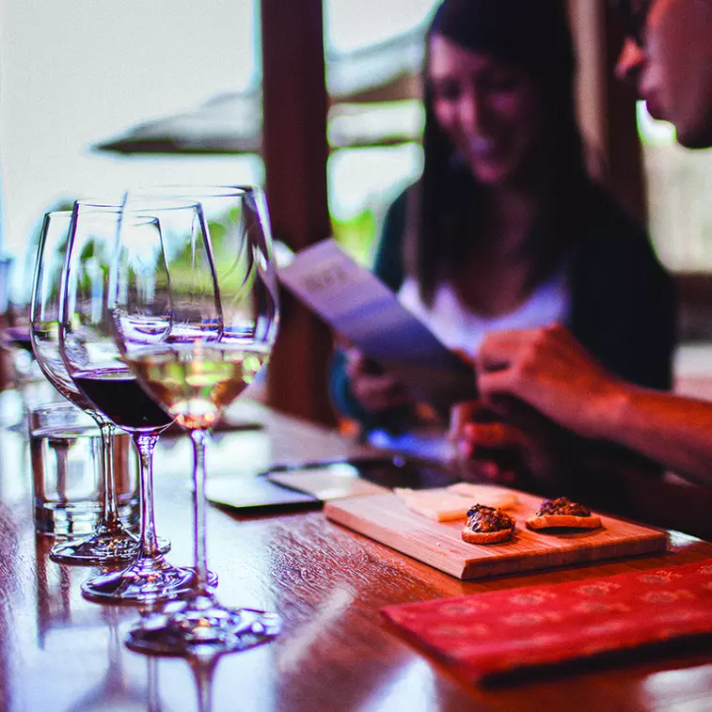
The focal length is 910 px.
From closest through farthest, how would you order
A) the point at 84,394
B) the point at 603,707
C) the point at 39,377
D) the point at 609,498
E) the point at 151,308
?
the point at 603,707 < the point at 151,308 < the point at 84,394 < the point at 609,498 < the point at 39,377

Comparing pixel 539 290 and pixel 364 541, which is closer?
pixel 364 541

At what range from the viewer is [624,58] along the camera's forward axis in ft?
5.02

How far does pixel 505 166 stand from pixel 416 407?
0.60m

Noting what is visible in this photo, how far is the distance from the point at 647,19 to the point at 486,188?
84cm

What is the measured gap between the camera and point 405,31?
10.8 feet

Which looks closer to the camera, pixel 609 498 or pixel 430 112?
pixel 609 498

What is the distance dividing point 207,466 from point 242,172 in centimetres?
209

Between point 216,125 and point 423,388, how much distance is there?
190 centimetres

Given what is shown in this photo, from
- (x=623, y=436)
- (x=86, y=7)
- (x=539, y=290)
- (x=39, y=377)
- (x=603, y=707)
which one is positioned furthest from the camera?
(x=86, y=7)

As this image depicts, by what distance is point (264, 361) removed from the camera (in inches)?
22.8

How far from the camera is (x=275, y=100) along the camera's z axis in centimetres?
305

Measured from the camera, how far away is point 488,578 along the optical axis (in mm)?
624

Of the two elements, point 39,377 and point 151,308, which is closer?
point 151,308

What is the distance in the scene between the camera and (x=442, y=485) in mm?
985

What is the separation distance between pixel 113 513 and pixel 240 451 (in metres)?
0.52

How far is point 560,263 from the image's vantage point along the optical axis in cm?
203

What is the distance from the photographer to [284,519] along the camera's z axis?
2.74 feet

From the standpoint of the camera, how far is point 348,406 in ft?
6.89

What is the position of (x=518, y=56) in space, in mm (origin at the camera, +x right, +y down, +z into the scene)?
(352, -647, 1971)

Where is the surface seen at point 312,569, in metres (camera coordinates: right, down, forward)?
(-0.03, 0.16, 0.67)

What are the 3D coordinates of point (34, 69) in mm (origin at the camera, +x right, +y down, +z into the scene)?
(-996, -888, 2818)

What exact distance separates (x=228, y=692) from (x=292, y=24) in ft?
9.41
